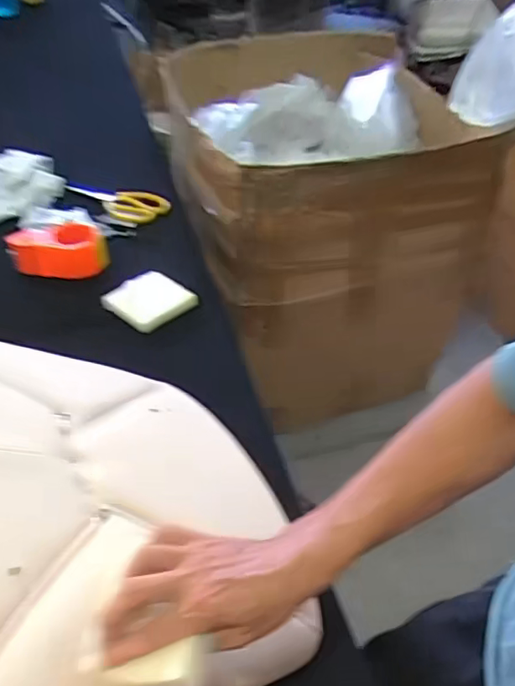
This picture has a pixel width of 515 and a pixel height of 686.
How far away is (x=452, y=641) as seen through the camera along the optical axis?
1.884ft

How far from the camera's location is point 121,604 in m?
0.365

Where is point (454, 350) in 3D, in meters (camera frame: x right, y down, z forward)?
(0.632, 0.041, 1.669)

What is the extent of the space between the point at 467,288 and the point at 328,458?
64.7 cm

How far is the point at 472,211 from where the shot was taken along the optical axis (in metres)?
1.361

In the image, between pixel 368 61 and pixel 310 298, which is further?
pixel 368 61

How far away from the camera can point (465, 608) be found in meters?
0.588

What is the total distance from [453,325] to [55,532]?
1.405 meters

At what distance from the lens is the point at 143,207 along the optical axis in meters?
1.155

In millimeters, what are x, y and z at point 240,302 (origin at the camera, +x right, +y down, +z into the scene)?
(-34, -76, 1275)

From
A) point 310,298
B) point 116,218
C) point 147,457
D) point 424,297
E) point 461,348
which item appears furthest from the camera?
point 461,348

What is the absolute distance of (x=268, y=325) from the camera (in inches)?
52.93

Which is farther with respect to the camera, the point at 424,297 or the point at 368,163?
the point at 424,297

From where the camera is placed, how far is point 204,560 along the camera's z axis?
1.290ft

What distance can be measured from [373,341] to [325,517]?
1113 mm

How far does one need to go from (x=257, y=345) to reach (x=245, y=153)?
0.456m

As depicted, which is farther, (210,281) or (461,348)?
(461,348)

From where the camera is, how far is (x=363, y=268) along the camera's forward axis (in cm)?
129.8

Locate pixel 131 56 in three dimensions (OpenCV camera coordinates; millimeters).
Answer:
(-500, -1118, 2509)

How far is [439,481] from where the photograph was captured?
0.404 meters

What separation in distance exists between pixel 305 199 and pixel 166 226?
0.945 ft

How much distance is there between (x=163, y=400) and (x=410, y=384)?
1114mm

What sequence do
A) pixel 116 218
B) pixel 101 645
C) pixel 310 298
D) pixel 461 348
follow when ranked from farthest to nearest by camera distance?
pixel 461 348 > pixel 310 298 > pixel 116 218 > pixel 101 645
